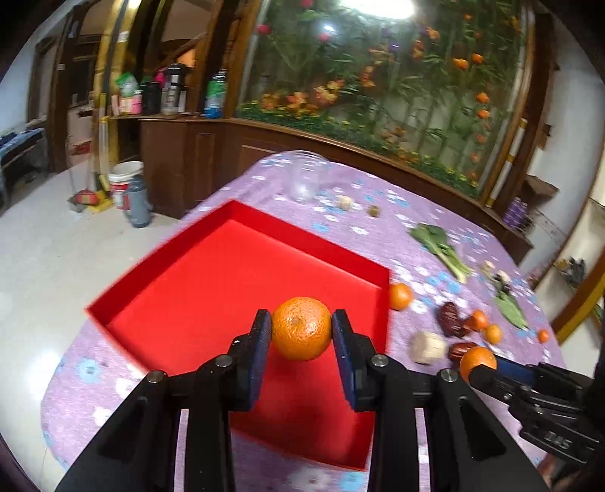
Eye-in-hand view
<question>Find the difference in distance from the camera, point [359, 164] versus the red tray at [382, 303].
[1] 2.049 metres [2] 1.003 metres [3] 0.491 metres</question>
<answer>[2] 1.003 metres</answer>
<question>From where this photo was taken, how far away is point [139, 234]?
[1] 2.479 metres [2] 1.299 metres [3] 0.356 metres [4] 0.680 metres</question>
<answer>[2] 1.299 metres</answer>
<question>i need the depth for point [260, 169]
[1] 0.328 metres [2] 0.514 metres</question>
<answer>[2] 0.514 metres</answer>
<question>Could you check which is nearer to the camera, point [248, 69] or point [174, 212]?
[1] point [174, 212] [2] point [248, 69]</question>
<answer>[2] point [248, 69]</answer>
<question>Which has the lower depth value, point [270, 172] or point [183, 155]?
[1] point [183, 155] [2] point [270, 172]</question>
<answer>[2] point [270, 172]</answer>
